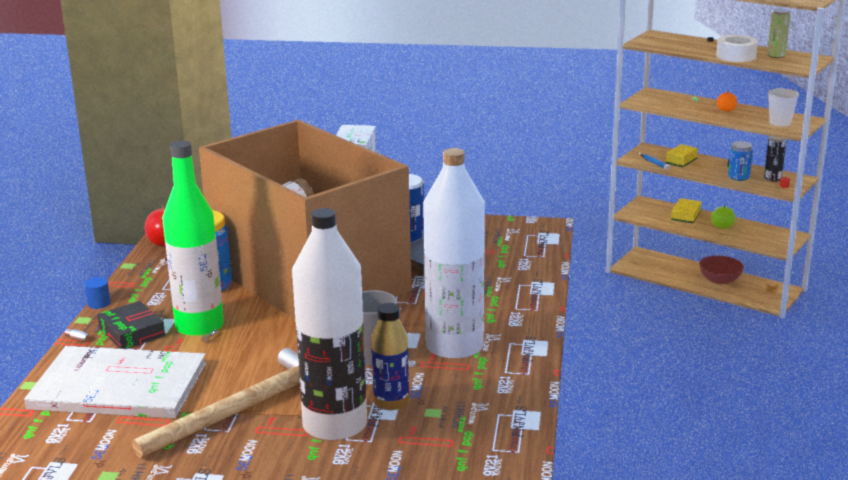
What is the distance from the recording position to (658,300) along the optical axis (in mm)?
3797

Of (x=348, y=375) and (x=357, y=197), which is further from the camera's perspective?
(x=357, y=197)

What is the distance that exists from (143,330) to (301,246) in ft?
0.899

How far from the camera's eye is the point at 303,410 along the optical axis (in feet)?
5.358

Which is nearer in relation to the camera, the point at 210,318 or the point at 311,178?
the point at 210,318

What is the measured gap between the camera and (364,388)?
1.630 meters

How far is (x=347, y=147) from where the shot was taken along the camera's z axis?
2.020 m

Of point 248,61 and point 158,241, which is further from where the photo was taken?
point 248,61

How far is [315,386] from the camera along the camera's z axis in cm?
159.3

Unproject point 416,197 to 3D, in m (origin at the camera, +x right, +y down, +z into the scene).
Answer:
(-0.013, -0.074, 2.112)

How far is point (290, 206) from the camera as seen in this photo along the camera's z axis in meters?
1.838

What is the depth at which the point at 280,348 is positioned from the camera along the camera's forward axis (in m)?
1.845

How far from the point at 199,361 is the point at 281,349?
12.8 centimetres

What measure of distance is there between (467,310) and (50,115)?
4137 millimetres

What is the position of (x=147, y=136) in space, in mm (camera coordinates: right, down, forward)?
(-916, -343, 4037)

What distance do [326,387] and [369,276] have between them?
376 millimetres

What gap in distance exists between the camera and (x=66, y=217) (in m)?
4.445

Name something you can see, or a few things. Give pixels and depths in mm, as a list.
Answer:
- box (131, 325): 1863 mm
